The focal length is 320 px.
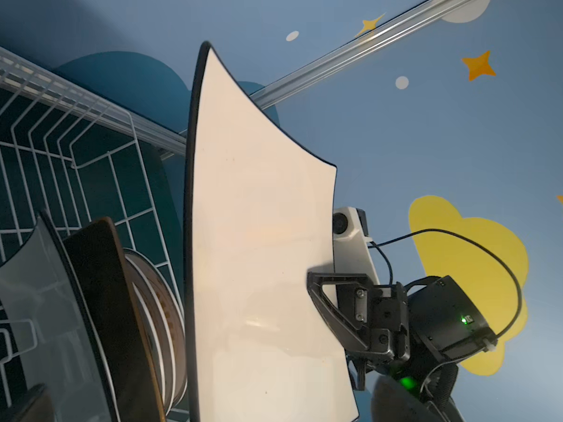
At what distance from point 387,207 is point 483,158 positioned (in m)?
0.196

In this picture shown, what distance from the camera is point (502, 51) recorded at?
2.482 feet

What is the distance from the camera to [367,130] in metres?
0.785

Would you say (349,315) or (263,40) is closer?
(349,315)

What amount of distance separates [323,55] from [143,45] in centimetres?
43.6

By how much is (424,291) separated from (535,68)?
0.606 metres

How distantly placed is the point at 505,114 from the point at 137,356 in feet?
2.655

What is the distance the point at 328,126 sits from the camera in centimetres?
79.5

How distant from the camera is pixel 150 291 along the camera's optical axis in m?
0.305

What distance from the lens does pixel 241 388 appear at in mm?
159

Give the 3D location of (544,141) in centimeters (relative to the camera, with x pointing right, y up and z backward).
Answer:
(48.7, 12.5, -74.4)

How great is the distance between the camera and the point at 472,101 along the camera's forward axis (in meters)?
0.761

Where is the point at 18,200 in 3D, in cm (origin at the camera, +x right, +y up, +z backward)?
(-33.5, 1.2, -33.7)

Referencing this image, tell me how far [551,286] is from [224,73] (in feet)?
2.657

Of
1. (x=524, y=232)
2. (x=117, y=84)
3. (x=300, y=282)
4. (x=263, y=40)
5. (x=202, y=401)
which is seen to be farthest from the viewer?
(x=524, y=232)

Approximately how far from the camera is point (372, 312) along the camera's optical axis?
12.50 inches

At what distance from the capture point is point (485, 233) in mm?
753

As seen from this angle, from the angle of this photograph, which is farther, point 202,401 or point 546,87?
point 546,87

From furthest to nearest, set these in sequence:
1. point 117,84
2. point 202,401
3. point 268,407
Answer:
point 117,84 → point 268,407 → point 202,401

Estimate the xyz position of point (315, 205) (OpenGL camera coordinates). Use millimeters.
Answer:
(25, 3, -279)

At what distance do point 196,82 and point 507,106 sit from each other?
78.5 cm

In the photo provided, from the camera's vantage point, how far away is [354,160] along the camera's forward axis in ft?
2.584
